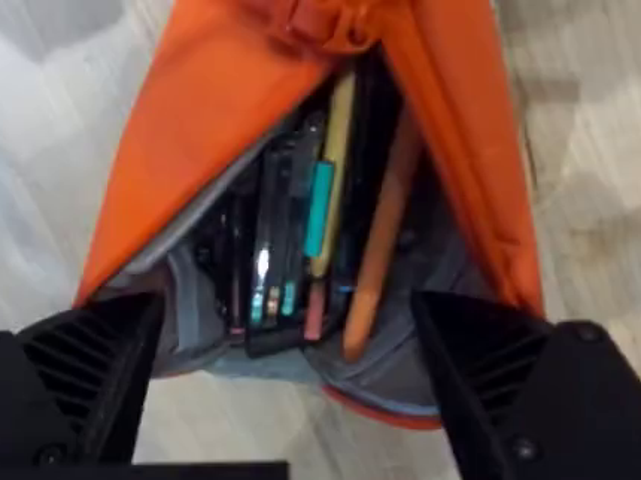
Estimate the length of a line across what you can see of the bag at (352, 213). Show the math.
Physical size ≈ 13.2 cm
Opposite edges: (100, 213), (529, 213)
Size in pixels = 529 - 100 = 429 px
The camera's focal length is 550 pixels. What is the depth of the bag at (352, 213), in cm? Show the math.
Distance from the camera = focal length * physical size / size in pixels = 550 * 13.2 / 429 = 16.9 cm
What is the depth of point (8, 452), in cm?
11.1
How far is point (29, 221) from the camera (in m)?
0.281
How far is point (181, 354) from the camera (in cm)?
21.7
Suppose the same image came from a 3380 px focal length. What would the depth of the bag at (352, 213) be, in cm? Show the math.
Distance from the camera = focal length * physical size / size in pixels = 3380 * 13.2 / 429 = 104.0 cm
